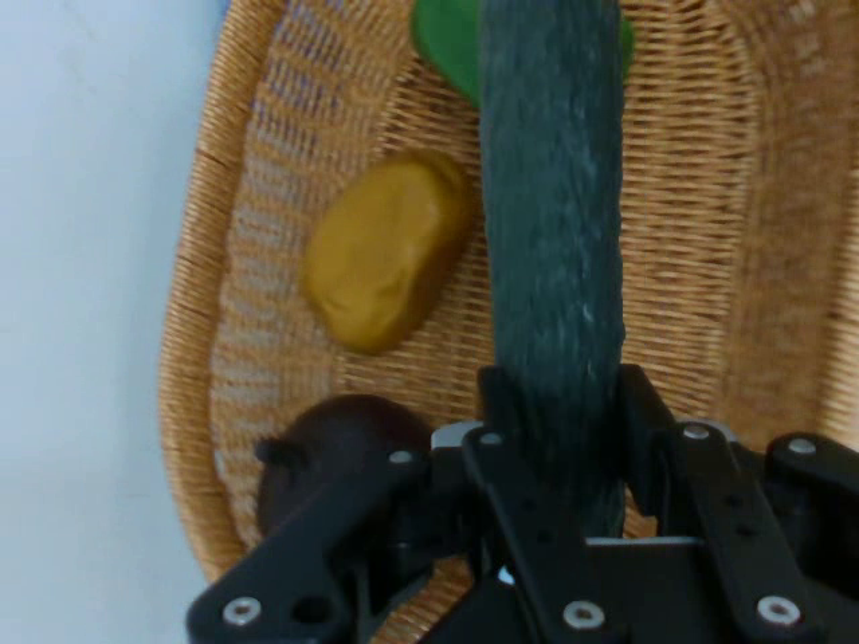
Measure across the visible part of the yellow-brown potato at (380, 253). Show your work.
Actual size ≈ 8.3 cm
Endpoints: (336, 342), (434, 150)
Size in pixels = √((434 - 336)² + (342 - 150)²) = 216 px
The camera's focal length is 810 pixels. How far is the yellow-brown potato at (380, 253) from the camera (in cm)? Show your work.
Depth = focal length · actual size / size in pixels = 810 · 8.3 / 216 = 31.1 cm
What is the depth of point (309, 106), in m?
0.34
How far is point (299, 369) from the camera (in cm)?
34.6
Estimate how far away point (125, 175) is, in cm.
39.3
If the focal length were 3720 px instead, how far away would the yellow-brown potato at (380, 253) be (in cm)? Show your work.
Depth = focal length · actual size / size in pixels = 3720 · 8.3 / 216 = 142.9 cm
